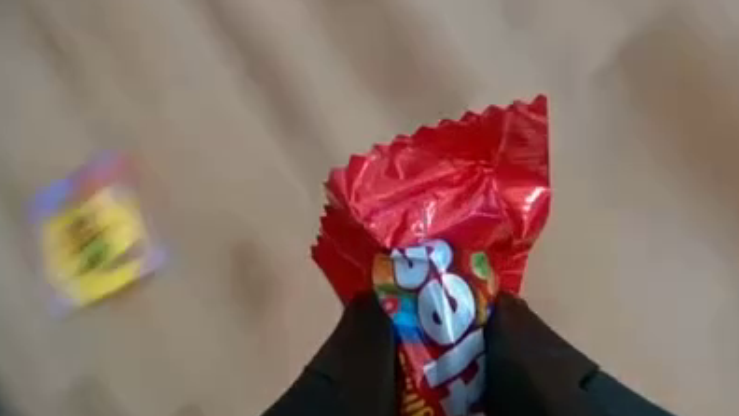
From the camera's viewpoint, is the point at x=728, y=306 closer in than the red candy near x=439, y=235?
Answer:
No
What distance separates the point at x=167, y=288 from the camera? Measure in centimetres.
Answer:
35.2 centimeters
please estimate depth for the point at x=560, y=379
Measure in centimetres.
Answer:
7.1 centimeters
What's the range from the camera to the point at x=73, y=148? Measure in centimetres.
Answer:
37.0 centimeters
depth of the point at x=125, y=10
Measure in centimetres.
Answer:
33.8 centimeters
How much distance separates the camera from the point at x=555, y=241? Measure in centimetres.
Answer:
25.2 centimeters
